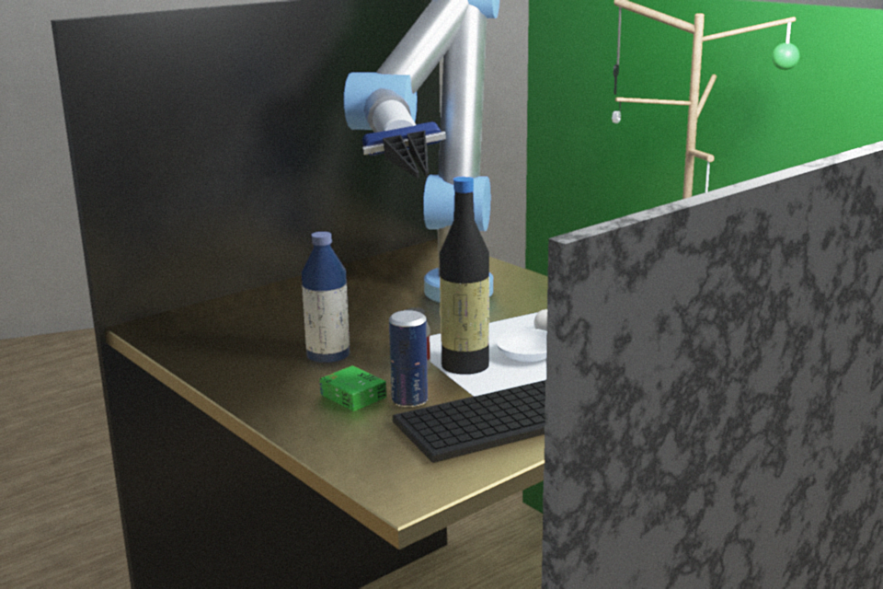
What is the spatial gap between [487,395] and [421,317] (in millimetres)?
149

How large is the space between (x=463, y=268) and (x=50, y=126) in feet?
8.350

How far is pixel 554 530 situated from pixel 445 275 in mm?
652

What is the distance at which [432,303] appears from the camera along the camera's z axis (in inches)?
76.19

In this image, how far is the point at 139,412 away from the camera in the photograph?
1937 mm

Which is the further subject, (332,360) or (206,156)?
(206,156)

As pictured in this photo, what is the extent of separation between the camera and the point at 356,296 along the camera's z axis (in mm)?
1973

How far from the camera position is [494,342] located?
5.770ft

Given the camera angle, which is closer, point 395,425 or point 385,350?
point 395,425

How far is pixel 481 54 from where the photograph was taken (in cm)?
188.5

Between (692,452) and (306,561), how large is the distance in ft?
4.484

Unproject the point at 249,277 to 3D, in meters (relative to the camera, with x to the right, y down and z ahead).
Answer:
(-0.363, -0.032, 2.015)

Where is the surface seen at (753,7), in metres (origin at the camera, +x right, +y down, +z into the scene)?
(0.556, -0.511, 1.895)

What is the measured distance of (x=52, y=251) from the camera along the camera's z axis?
3.795 meters

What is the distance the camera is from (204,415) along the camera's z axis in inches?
79.93

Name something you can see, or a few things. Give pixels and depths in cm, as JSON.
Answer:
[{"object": "bowl", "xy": [523, 344], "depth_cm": 173.4}, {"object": "ball", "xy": [785, 56], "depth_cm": 170.0}]

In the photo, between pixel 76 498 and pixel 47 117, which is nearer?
pixel 76 498

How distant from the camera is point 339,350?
1698 millimetres
